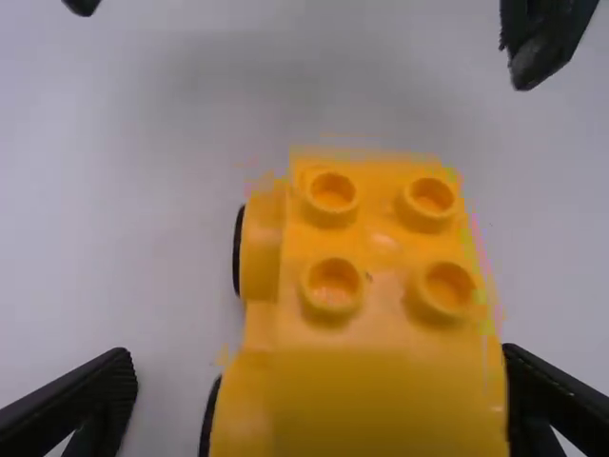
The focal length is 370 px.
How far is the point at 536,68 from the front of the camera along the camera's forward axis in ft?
0.247

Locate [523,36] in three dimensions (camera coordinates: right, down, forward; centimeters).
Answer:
(4.6, -4.3, 8.0)

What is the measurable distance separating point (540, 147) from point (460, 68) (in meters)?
0.061

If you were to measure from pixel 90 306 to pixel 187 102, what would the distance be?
97mm

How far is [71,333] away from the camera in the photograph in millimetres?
106

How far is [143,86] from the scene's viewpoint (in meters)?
0.169

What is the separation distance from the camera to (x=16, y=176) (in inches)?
5.37

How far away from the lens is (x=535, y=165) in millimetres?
156

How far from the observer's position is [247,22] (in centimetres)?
20.5

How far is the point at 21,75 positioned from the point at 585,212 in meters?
0.249

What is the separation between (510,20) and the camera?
8.6cm

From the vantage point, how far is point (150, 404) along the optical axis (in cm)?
9.8

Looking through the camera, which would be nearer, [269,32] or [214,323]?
[214,323]

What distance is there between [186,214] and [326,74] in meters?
0.101

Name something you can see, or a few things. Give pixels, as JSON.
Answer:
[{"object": "yellow car", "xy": [381, 270]}]

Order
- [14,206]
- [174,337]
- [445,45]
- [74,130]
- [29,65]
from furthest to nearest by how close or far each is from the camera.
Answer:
[445,45], [29,65], [74,130], [14,206], [174,337]

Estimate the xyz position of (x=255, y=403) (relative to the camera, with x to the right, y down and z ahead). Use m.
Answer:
(-0.010, 0.030, 0.064)
